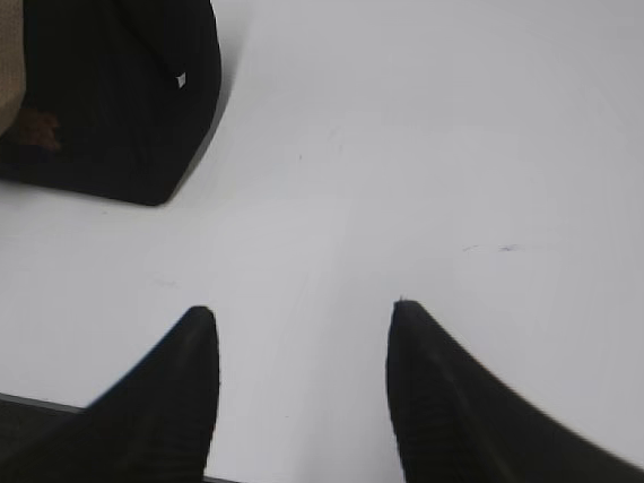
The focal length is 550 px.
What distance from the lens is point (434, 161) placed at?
42.6cm

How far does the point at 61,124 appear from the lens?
355mm

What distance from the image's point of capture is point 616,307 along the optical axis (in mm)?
366

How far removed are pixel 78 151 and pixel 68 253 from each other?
0.235 feet

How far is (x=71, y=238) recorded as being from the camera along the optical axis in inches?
15.35

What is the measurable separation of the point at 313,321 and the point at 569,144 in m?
0.247

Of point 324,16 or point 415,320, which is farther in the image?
point 324,16

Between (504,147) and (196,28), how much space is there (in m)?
0.244

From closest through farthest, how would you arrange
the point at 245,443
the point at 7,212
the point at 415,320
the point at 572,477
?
the point at 572,477 → the point at 415,320 → the point at 245,443 → the point at 7,212

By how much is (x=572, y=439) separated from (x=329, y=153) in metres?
0.370

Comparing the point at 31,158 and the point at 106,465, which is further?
the point at 31,158

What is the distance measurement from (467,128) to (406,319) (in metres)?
0.364

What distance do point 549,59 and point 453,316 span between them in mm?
263

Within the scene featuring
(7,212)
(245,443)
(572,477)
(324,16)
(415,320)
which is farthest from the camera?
(324,16)

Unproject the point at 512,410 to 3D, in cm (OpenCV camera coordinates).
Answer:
(2.7, 2.4, 8.0)

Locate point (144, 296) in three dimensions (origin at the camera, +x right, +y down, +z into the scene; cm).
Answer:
(-11.8, 3.7, 36.7)

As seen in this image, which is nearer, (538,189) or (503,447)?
(503,447)

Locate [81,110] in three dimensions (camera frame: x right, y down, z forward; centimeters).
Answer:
(-15.2, -8.3, 34.9)

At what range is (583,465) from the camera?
6.6cm

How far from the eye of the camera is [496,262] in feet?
1.253

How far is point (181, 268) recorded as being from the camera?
1.242ft

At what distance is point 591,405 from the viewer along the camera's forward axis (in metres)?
0.334

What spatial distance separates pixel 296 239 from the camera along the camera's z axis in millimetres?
391
